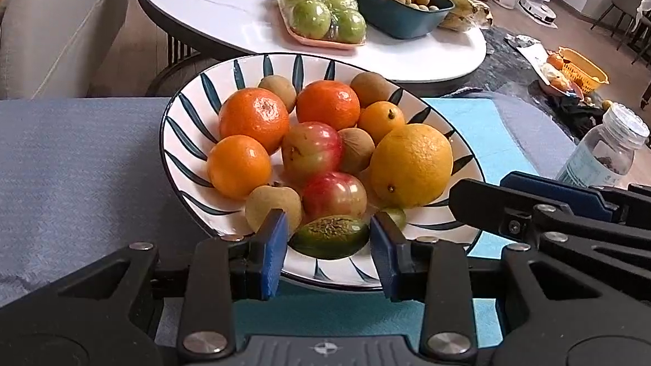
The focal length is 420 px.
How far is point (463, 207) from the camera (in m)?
0.154
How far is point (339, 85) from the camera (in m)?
0.259
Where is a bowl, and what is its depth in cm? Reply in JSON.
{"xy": [183, 160], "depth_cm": 19.8}
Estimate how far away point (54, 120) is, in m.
0.222
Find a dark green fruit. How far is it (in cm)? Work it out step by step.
Pixel: (328, 238)
Endpoints: (329, 217), (329, 259)
Apparent span = 259 − 217 = 42 px
True span ≈ 1.6 cm
Distance = focal length × true span / apparent span = 420 × 1.6 / 42 = 16.0 cm
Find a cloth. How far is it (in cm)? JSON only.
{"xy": [46, 185], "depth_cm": 18.5}
